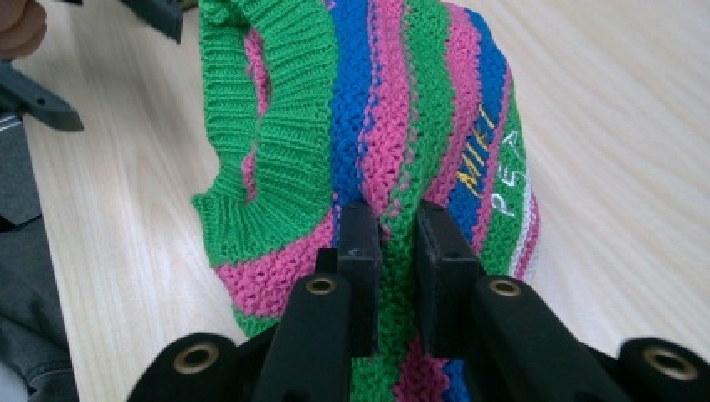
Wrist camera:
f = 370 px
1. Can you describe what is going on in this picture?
Black gripper jaws reach in from the bottom and pinch a knitted item striped in green, pink and blue on a pale wooden surface. Some yellow and white lettering is stitched on it. Part of a hand and other black gripper pieces show at the upper left.
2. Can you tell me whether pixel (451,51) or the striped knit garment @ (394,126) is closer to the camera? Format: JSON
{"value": "striped knit garment @ (394,126)"}
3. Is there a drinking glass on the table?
No, there isn't one.
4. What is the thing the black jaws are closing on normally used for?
Wearing to keep warm
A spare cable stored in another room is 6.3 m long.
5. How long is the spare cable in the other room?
The spare cable is 6.3 m long.
